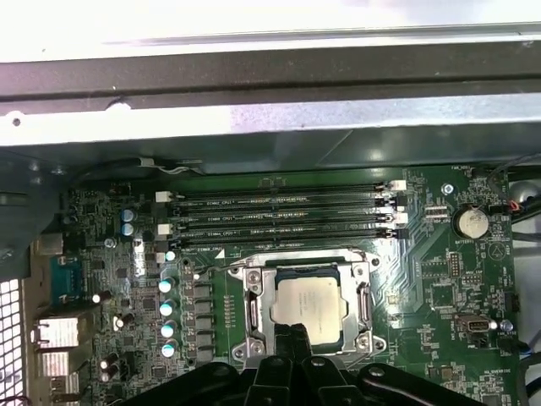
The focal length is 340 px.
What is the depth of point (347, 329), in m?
0.22
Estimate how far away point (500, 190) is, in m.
0.23
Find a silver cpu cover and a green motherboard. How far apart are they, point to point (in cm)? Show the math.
Silver cpu cover: pixel (318, 288), depth: about 21.4 cm
Green motherboard: pixel (433, 226), depth: about 22.5 cm
Offset across the image: about 8.9 cm
Depth offset = 22.5 - 21.4 = 1.1 cm
Straight-line distance = sqrt(offset across the image^2 + depth offset^2) = sqrt(8.9^2 + 1.1^2) = 9.0 cm
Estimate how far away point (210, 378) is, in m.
0.10
